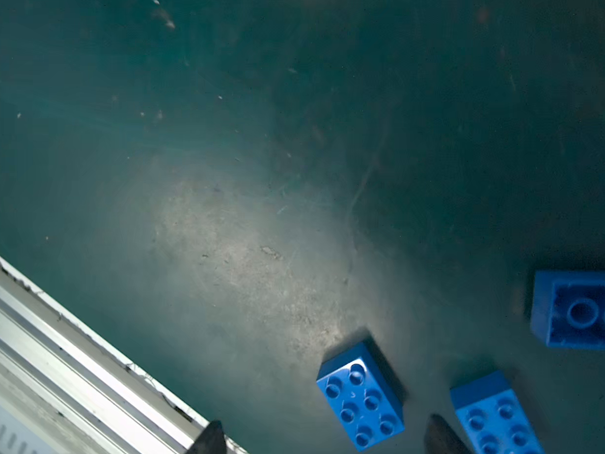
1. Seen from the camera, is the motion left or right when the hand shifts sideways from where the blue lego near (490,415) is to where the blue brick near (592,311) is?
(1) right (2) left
1
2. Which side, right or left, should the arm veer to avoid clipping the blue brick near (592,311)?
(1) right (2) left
2
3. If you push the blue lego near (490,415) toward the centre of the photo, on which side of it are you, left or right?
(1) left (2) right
2
